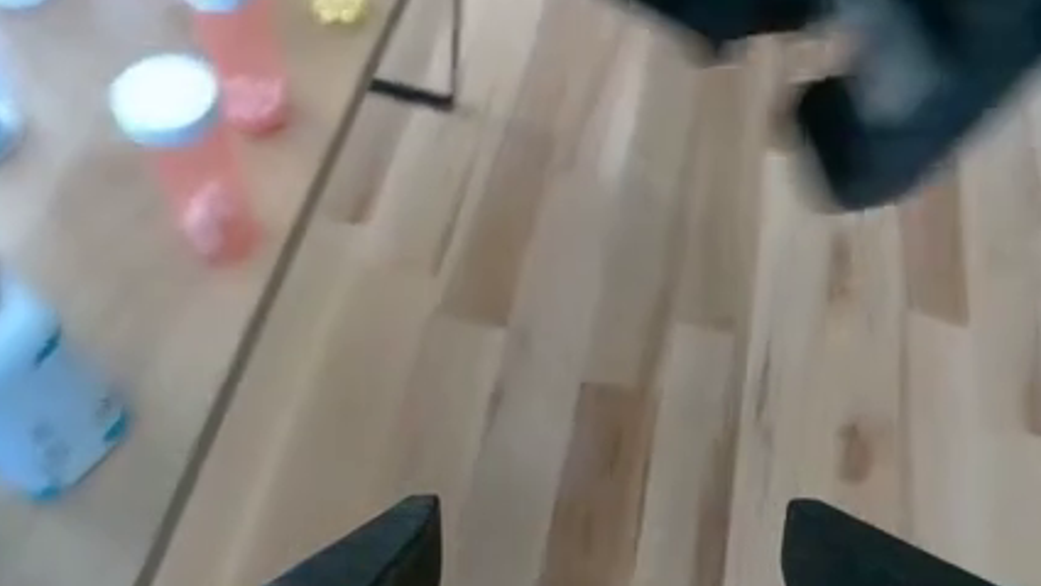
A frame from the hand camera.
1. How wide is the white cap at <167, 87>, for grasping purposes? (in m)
0.027 m.
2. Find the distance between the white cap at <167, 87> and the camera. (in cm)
21.0 cm.
